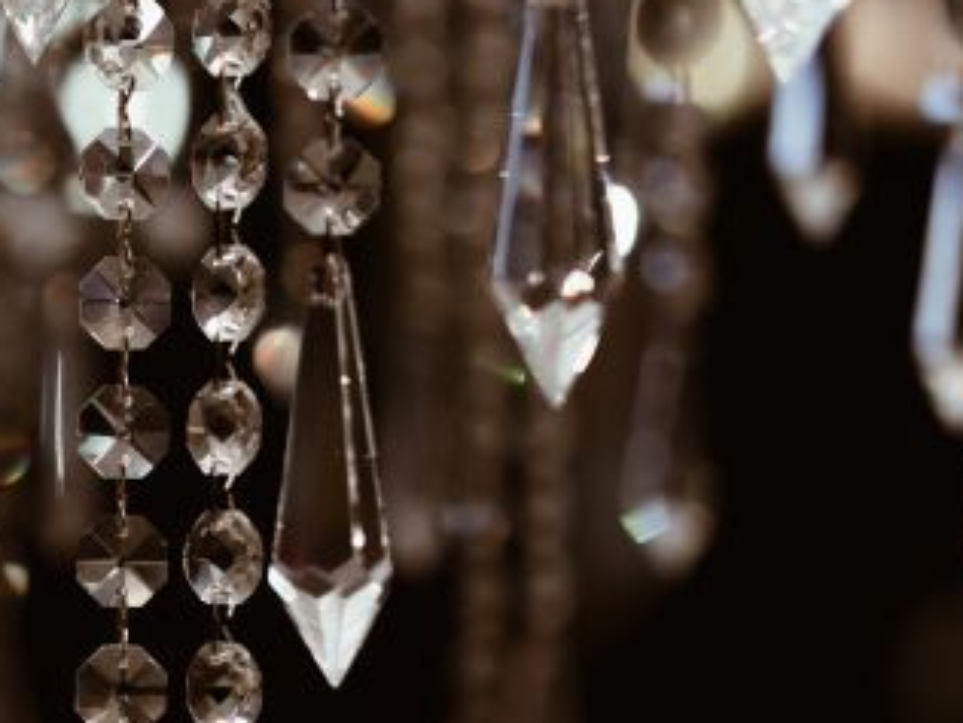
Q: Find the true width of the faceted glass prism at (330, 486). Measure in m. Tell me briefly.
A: Probably around 0.011 meters.
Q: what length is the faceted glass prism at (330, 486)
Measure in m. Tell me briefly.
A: That's around 0.050 meters.
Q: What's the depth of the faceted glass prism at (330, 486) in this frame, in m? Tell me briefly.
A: It's 0.518 meters away.
